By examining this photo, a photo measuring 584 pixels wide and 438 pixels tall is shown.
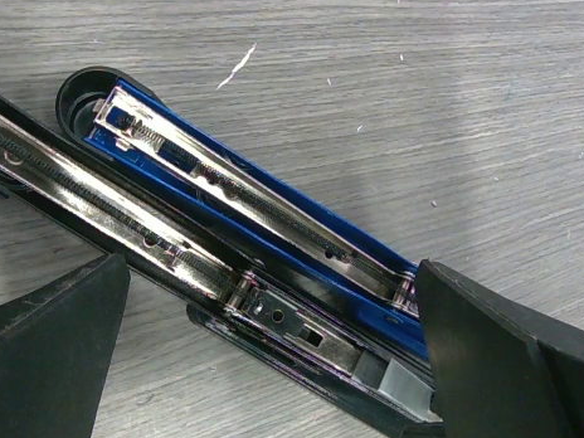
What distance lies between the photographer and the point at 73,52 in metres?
0.17

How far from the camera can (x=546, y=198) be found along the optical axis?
27.8cm

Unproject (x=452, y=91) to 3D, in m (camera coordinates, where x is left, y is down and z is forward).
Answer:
(-0.080, -0.063, 0.246)

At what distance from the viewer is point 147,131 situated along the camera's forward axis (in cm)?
15.3

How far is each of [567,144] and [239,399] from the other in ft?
0.76

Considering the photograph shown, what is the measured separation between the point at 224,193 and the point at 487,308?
94 millimetres

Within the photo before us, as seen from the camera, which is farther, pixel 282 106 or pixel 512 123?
pixel 512 123

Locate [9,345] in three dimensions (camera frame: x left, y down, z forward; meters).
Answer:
(0.048, 0.022, 0.083)

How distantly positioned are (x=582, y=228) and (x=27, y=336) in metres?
0.30

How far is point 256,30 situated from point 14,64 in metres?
0.09

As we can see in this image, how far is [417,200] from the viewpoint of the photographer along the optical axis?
236mm

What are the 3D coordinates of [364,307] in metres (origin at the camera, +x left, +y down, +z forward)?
(-0.028, 0.035, 0.195)

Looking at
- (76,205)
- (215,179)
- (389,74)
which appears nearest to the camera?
(76,205)

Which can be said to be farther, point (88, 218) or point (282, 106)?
point (282, 106)

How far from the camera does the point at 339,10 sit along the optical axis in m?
0.22

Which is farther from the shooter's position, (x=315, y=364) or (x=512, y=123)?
(x=512, y=123)

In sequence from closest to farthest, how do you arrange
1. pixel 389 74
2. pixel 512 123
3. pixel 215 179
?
pixel 215 179 < pixel 389 74 < pixel 512 123

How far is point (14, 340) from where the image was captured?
84 mm

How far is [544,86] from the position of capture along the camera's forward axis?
277mm

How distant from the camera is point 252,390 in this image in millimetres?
197

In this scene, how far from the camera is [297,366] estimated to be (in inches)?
7.34
